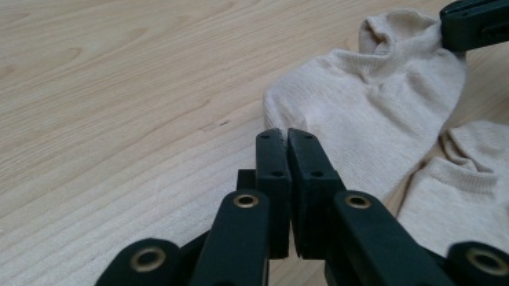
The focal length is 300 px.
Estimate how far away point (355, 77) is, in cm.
16.3
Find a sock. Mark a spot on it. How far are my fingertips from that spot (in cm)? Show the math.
Where the fingertips would meet: at (281, 154), depth ≈ 11.2 cm
Sock: at (370, 99), depth ≈ 15.2 cm
Forward = object depth − fingertip depth = 15.2 − 11.2 = 4.0 cm
Right of the fingertips ≈ 4.9 cm
Down from the fingertips ≈ -2.6 cm
Total distance = √(forward² + right² + down²) = √(4.0² + 4.9² + (-2.6)²) = 6.8 cm
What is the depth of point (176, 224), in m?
0.14
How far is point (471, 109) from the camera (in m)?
0.21
